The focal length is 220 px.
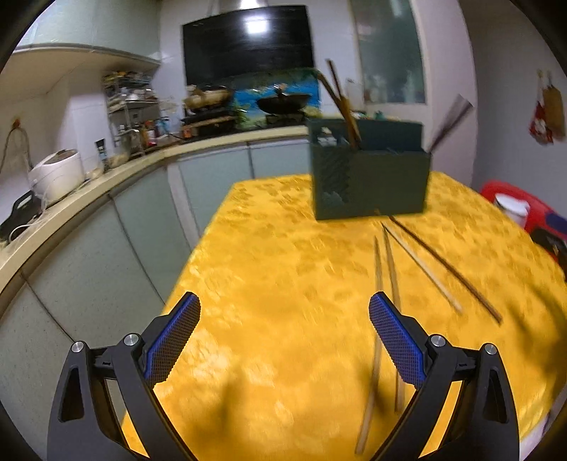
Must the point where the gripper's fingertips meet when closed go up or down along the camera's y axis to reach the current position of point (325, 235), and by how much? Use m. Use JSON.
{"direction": "up", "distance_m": 0.034}

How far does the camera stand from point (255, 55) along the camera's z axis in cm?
101.3

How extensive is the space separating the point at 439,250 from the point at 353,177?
0.17 metres

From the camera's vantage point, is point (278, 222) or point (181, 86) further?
point (181, 86)

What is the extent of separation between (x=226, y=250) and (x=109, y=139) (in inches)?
48.51

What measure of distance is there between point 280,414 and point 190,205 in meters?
1.11

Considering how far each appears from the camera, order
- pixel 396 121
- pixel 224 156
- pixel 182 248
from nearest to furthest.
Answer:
pixel 396 121, pixel 224 156, pixel 182 248

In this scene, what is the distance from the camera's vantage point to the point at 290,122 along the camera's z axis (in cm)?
108.1

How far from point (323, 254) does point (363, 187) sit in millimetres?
129

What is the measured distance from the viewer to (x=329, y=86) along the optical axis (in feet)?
0.72

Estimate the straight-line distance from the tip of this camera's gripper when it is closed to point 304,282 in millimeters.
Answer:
114

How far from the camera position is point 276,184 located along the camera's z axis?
53.9 cm

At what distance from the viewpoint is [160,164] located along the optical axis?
91.0 cm

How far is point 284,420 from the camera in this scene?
0.12 metres

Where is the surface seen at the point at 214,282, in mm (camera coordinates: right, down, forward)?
(-83, 58, 254)

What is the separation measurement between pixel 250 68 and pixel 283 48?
25.3 centimetres

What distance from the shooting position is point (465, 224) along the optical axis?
29.7 centimetres

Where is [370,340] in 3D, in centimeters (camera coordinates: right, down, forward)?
(7.7, 9.3, 16.5)

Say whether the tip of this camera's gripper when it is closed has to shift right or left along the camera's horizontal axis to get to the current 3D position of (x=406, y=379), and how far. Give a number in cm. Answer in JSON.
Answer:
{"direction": "right", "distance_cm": 4.8}

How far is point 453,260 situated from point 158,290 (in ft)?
3.26

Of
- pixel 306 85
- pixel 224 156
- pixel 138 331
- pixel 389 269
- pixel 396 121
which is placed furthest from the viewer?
pixel 306 85

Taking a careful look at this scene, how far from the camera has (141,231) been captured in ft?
2.43

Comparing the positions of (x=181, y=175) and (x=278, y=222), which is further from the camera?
(x=181, y=175)

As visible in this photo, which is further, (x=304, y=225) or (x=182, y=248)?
(x=182, y=248)

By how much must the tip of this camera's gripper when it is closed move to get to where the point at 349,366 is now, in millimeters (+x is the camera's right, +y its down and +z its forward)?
(55, 71, 17)

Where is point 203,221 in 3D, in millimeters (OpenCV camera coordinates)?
(-430, -76, 1133)

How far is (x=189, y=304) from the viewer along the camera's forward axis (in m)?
0.10
